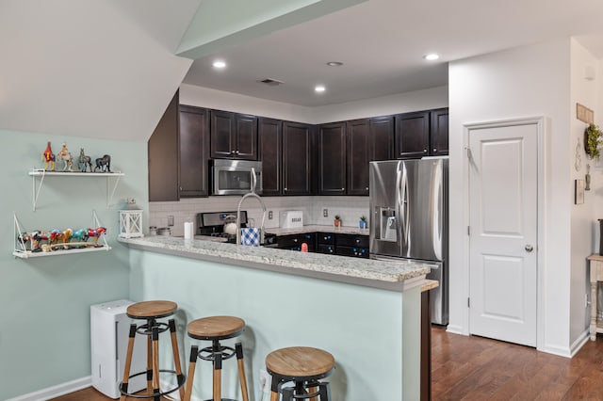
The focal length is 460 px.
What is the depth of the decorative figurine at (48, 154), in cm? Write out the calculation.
Endpoints: (48, 141), (48, 170)
Actual span: about 19.6 cm
Span in the image = 170 - 141 = 29 px
Depth = focal length * actual span / span in the image = 460 * 19.6 / 29 = 310.9 cm
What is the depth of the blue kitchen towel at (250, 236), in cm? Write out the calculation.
Endpoints: (240, 236), (260, 236)
Actual span: about 15.6 cm
Span in the image = 260 - 240 = 20 px
Depth = focal length * actual span / span in the image = 460 * 15.6 / 20 = 358.8 cm
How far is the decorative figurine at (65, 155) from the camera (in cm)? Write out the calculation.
Endpoints: (61, 145), (72, 169)
Actual span: about 18.0 cm
Span in the image = sqrt((72 - 61)^2 + (169 - 145)^2) = 26 px
Depth = focal length * actual span / span in the image = 460 * 18.0 / 26 = 318.5 cm
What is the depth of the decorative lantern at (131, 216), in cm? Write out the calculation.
Endpoints: (130, 198), (131, 238)
Actual span: about 30.3 cm
Span in the image = sqrt((131 - 130)^2 + (238 - 198)^2) = 40 px
Depth = focal length * actual span / span in the image = 460 * 30.3 / 40 = 348.4 cm
